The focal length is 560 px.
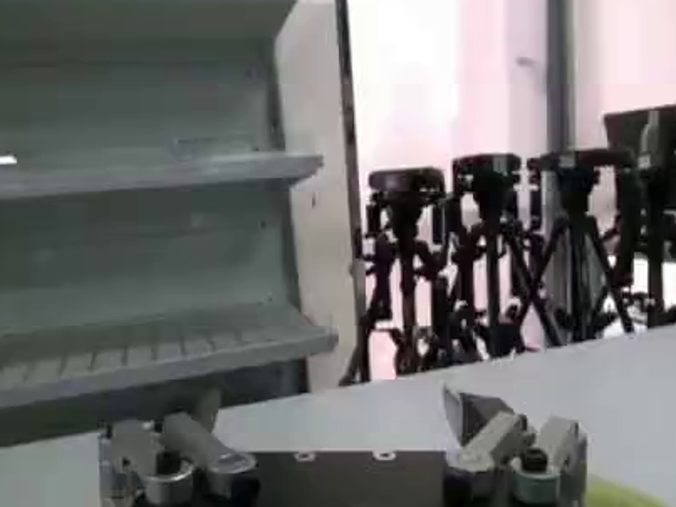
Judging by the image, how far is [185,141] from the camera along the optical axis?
4.556 feet

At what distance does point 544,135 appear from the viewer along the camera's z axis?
6.679 feet

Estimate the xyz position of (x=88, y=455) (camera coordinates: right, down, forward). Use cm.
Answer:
(-24.7, 19.9, 52.4)

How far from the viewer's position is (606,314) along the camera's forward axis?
59.71 inches

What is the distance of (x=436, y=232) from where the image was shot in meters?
1.21

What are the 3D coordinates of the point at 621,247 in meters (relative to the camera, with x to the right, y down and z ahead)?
(0.714, -0.014, 1.446)

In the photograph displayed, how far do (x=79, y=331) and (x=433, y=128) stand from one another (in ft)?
4.08

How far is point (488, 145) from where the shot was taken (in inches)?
76.56

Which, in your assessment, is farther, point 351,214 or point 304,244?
point 304,244

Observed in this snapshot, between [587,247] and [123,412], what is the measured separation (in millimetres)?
1307

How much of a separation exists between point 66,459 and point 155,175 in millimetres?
601

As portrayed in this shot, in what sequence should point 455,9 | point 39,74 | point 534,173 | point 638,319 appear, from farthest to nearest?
point 455,9
point 534,173
point 638,319
point 39,74

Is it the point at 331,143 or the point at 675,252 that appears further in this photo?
the point at 675,252

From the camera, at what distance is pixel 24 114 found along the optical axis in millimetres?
1252

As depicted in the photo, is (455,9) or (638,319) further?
(455,9)

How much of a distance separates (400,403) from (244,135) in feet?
3.29

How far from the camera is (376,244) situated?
1422 mm

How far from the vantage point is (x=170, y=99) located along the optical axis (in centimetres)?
137.1

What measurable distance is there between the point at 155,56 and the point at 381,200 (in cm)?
66.5

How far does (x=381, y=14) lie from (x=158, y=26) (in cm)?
80.3

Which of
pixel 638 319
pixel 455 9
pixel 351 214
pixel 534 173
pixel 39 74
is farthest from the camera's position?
pixel 455 9

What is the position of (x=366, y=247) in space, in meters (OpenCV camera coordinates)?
(0.072, -0.015, 1.458)

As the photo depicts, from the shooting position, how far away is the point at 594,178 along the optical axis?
153.2 centimetres
